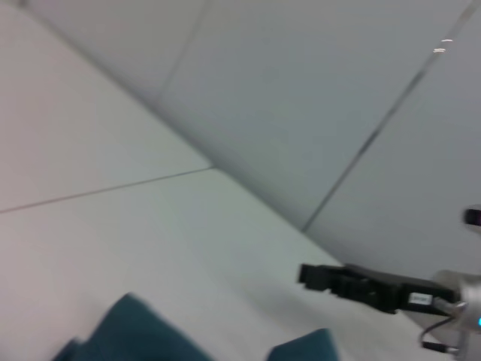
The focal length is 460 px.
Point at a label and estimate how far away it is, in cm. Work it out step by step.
Position in the image: (419, 298)
Endpoints: (409, 297), (431, 300)
Apparent size = √((431 − 409)² + (300 − 297)²) = 22 px
Real size ≈ 2.1 cm
Distance from the camera = focal length × real size ÷ apparent size = 460 × 2.1 ÷ 22 = 43.9 cm
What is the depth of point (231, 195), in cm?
77.0
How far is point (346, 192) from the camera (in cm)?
78.5
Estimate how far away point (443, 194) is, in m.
0.724
